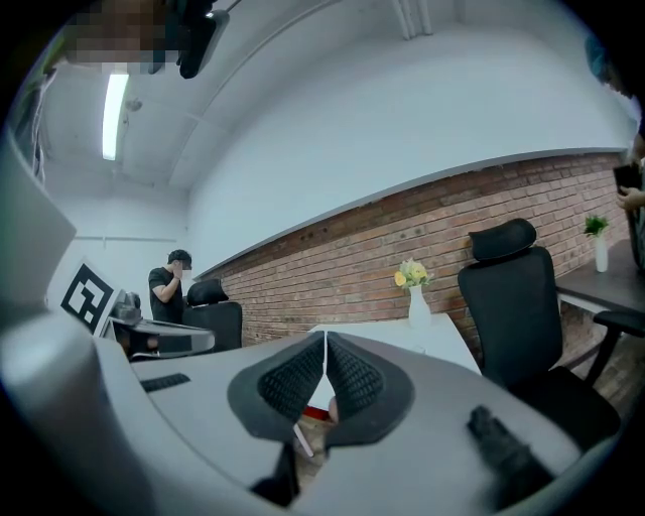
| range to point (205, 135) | 1450 millimetres |
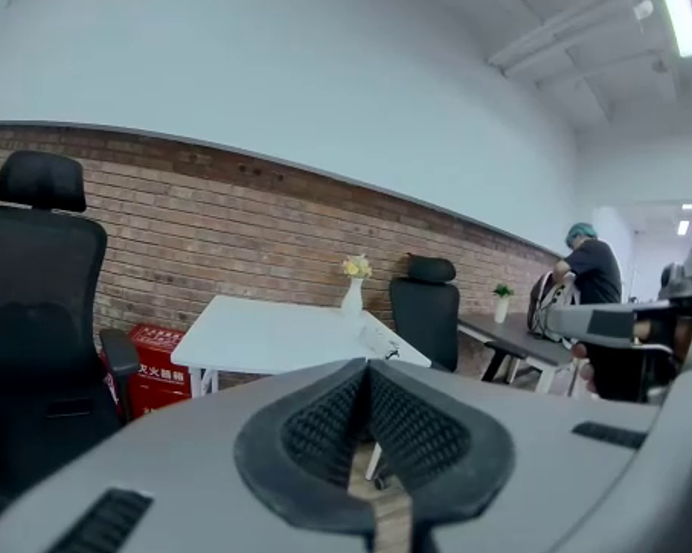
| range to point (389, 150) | 1066 millimetres |
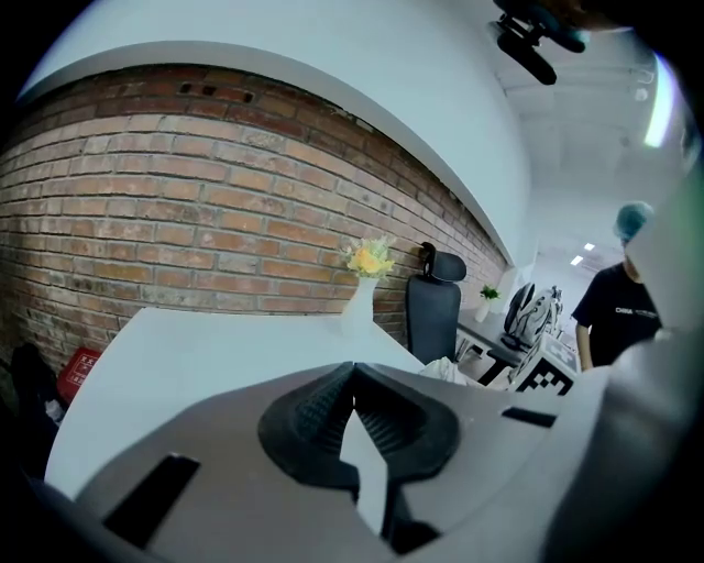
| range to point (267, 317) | 494 millimetres |
